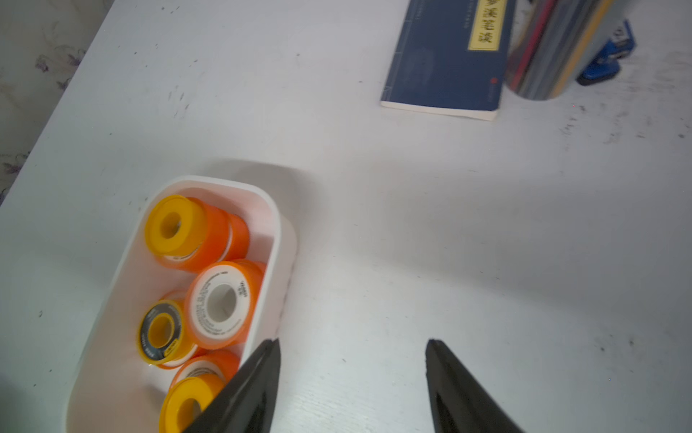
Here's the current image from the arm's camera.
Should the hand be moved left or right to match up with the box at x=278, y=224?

left

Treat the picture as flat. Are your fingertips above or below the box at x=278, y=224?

below

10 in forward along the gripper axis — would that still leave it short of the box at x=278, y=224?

no

